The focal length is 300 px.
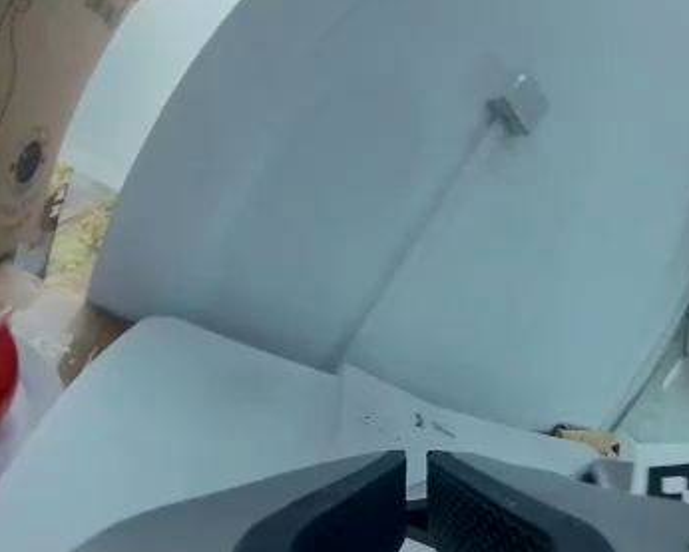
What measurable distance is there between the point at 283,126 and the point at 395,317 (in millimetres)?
325

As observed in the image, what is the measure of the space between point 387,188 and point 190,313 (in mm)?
311

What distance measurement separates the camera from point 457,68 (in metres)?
0.37

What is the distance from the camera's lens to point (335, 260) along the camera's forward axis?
0.43m

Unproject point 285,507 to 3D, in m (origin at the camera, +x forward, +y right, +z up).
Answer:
(0.063, -0.017, -0.056)

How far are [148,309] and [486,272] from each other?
0.54m

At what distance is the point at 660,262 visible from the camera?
0.82 metres

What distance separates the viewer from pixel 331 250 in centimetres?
42.1

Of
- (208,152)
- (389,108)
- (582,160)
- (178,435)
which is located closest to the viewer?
(178,435)

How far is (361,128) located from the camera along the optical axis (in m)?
0.37

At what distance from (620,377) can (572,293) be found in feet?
3.62

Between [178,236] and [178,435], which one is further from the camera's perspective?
[178,236]

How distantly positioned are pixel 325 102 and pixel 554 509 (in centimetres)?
41.1

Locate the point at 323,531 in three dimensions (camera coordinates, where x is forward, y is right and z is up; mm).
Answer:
(58, -8, -60)

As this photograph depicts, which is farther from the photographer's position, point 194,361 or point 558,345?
point 558,345

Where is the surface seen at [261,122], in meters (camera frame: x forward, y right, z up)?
(0.335, -0.098, 0.174)

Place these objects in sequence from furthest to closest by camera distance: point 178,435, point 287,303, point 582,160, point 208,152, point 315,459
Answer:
point 582,160, point 287,303, point 208,152, point 315,459, point 178,435

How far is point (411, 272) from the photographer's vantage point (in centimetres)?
47.1

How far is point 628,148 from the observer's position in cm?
52.6

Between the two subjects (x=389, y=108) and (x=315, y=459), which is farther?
(x=389, y=108)

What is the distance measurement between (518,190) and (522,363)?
0.47 meters

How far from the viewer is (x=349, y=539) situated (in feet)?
0.21

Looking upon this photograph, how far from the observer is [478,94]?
396mm
